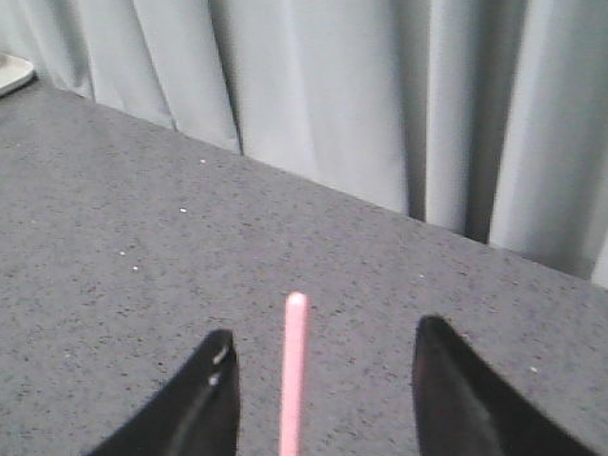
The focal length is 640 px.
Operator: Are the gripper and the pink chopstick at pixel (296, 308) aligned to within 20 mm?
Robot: No.
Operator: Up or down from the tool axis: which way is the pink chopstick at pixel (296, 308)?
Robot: Move the gripper down.
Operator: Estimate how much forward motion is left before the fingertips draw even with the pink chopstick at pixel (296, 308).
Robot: The pink chopstick at pixel (296, 308): 102 mm.
